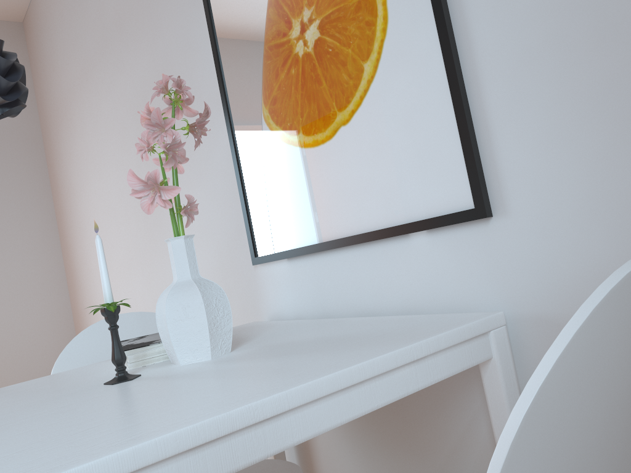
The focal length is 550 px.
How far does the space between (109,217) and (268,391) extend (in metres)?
2.15

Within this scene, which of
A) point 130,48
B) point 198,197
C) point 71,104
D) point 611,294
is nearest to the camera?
point 611,294

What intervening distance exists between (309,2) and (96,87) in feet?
5.27

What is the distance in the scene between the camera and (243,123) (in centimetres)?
154

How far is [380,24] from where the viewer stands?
1.10 m

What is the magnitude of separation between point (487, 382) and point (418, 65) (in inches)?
23.1

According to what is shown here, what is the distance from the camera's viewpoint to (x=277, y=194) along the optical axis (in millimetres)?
1454

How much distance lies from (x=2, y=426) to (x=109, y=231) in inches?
76.4

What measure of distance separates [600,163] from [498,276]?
26cm

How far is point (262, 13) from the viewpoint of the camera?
141cm

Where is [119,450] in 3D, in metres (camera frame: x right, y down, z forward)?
(-0.18, 0.22, 0.54)

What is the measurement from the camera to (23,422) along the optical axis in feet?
2.53

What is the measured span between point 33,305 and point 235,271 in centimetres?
214

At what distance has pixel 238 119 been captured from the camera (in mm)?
1563

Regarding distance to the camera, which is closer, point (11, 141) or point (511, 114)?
point (511, 114)

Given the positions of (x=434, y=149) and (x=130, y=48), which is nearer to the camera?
(x=434, y=149)

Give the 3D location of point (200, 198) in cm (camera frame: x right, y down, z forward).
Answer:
(-33, -11, 183)

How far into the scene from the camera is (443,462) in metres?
1.12

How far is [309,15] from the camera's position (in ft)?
4.15

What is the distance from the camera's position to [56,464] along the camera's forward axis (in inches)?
21.1

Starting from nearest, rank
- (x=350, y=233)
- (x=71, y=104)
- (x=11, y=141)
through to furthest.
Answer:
1. (x=350, y=233)
2. (x=71, y=104)
3. (x=11, y=141)

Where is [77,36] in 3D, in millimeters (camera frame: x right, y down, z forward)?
(-1084, -947, 2668)

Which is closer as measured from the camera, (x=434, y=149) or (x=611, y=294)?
(x=611, y=294)
